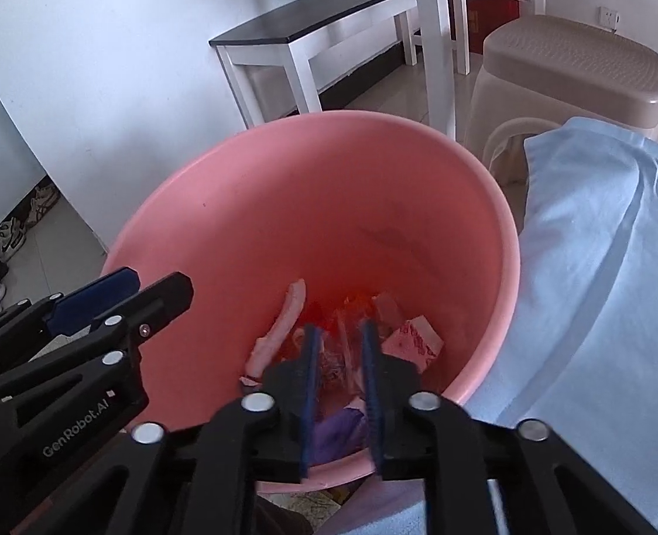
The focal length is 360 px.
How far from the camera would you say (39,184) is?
56.50 inches

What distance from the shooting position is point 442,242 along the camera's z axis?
0.23m

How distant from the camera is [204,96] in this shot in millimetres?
841

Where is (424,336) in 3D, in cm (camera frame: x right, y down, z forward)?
(8.4, 6.2, 30.9)

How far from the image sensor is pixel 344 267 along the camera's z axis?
1.066ft

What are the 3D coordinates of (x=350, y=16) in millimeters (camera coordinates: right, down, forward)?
(47, -570, 676)

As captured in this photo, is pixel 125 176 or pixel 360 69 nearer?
pixel 125 176

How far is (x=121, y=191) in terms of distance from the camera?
2.578ft

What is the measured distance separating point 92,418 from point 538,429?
0.11 meters

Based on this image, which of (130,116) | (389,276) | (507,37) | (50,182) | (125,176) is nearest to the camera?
(389,276)

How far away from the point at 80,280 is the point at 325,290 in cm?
109.4

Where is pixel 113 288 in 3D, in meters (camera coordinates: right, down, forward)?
(-0.112, 0.013, 0.165)

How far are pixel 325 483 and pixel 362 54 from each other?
4.753ft

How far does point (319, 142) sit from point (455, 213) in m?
0.10

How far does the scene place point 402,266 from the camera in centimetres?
29.2

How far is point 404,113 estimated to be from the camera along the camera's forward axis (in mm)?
1180

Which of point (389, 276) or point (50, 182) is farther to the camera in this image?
point (50, 182)

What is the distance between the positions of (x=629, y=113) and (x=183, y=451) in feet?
1.57

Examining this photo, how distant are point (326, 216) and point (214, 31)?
0.80m

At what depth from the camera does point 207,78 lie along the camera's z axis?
0.82m

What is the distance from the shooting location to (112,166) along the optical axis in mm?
739

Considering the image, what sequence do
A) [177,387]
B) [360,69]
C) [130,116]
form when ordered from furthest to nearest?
[360,69]
[130,116]
[177,387]

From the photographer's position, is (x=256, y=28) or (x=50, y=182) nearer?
(x=256, y=28)
